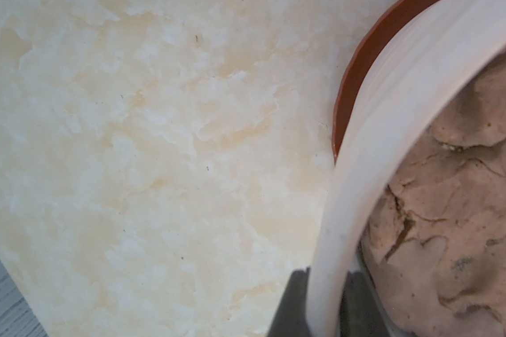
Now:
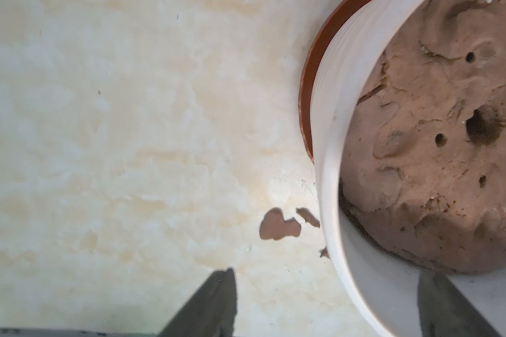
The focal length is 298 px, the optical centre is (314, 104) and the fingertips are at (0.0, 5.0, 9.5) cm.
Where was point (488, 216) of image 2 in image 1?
out of view
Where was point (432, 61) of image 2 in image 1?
[466, 163]
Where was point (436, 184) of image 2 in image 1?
out of view
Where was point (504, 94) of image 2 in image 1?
out of view
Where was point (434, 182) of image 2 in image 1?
out of view
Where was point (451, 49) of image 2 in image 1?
[487, 136]
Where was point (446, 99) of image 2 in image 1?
out of view
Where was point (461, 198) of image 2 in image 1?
out of view
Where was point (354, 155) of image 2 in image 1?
[414, 315]
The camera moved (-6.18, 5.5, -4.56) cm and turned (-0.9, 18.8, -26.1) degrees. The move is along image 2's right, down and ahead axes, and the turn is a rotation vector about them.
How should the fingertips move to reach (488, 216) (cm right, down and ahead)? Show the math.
Same point in image 1: out of view, so can't triangulate
Depth by eye ~ 18.9 cm
Right of the camera ~ 11.0 cm
Down from the camera ~ 6.6 cm
Offset = (right, down, depth) - fingertips = (11.0, 6.6, 18.9) - (0.0, 5.0, 9.5) = (11.0, 1.6, 9.4) cm
Is that point where the fingertips would close? no
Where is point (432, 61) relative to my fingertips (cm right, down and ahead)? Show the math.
Same point in image 1: (466, 163)
Lens distortion: small
Corrected for the turn = (466, 163) rotated by (0.9, -18.8, 26.1) degrees = (324, 188)
Disparity in y = 188 - 61 = 127 px
Pixels from centre = 188 - 104 = 84 px
Depth = (focal length * move down - pixels from centre * move ahead) / disparity = (298 * 5.5 - 84 * (-4.56)) / 127 = (1639 - (-383.04)) / 127 = 2022.04 / 127 = 15.9 cm
Right of the camera ~ 6.3 cm
Down from the camera ~ -2.1 cm
Offset = (right, down, depth) - fingertips = (6.3, -2.1, 15.9) - (0.0, 5.0, 9.5) = (6.3, -7.1, 6.4) cm
Is that point where the fingertips would close? no
